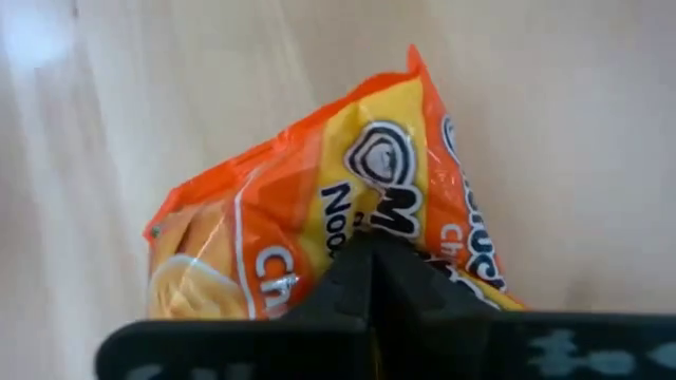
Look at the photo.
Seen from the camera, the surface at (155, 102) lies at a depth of 140 millimetres.
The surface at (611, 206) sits 93 millimetres from the camera.
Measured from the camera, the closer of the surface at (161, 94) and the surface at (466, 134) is the surface at (466, 134).
